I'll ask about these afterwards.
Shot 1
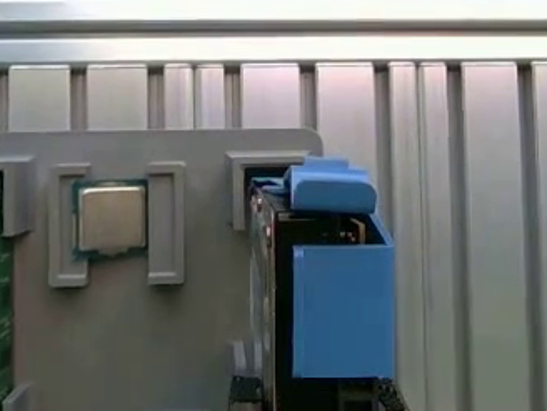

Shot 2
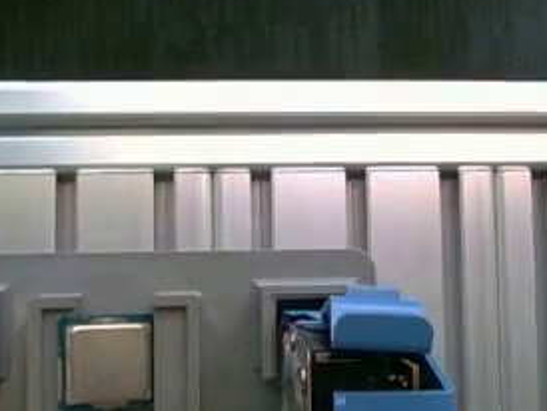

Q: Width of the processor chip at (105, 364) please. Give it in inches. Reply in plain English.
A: Just about 1.2 inches.
